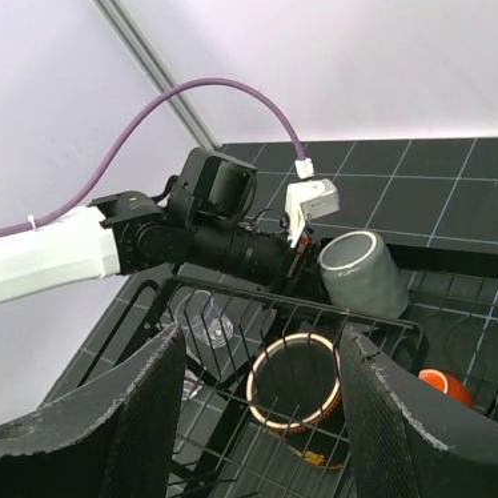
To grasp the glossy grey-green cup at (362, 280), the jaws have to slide right.
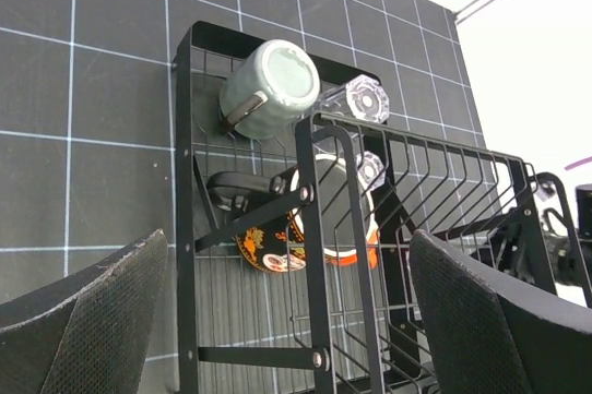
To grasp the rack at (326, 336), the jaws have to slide right.
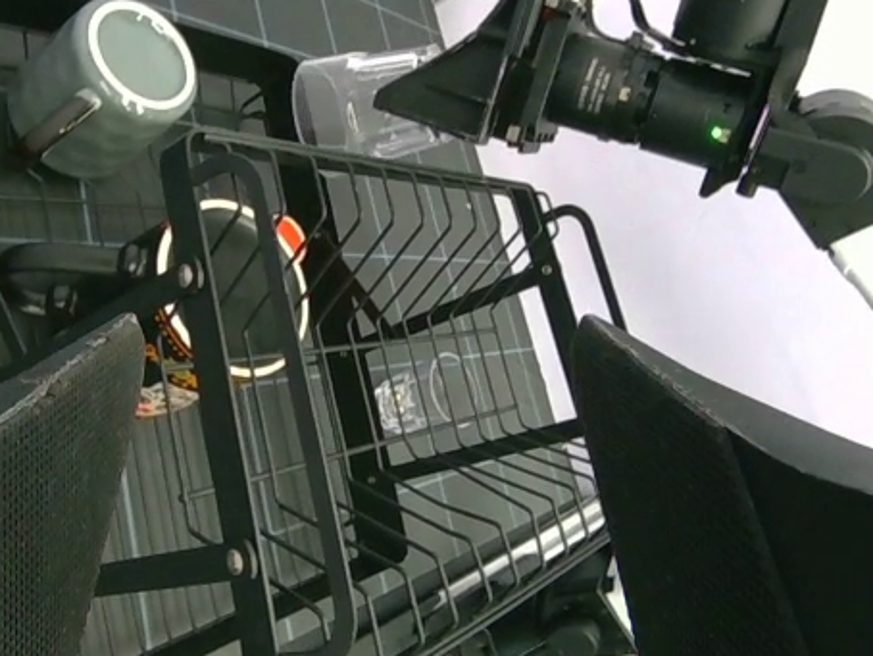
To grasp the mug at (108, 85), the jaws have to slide left.
